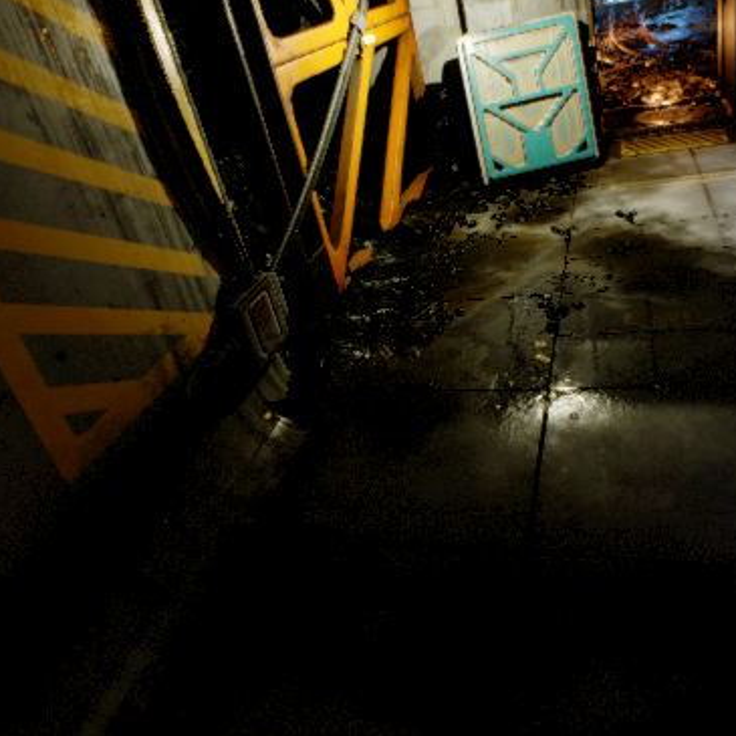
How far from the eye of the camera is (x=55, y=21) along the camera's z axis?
335 centimetres

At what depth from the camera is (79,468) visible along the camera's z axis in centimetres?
356

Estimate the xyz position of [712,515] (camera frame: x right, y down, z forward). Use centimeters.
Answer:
(187, 78, 345)

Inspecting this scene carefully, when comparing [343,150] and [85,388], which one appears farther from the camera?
[343,150]

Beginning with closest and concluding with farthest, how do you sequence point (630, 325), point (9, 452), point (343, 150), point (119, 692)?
point (9, 452), point (119, 692), point (630, 325), point (343, 150)

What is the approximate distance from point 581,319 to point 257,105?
127 inches

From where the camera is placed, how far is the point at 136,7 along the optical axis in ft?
12.3

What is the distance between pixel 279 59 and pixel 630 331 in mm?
3797

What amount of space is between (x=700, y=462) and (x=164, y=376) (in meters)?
3.30

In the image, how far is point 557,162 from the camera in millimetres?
8435

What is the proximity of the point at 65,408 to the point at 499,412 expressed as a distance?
9.07ft

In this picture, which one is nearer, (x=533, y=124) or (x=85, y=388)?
(x=85, y=388)

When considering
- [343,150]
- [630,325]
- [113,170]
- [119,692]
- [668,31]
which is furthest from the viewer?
[668,31]

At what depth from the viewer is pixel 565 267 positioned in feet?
20.7

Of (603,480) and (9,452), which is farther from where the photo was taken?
(603,480)

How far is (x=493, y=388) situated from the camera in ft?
16.1

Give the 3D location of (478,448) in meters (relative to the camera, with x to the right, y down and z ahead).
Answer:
(0.76, 0.52, 4.38)

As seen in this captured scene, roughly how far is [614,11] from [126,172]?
24.2 meters

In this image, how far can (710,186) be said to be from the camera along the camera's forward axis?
7136 mm

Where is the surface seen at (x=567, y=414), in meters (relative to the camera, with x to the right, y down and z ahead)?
(1.40, 0.30, 4.44)

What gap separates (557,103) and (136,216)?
6414 millimetres

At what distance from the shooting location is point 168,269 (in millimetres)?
4166

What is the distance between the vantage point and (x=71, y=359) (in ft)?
11.5
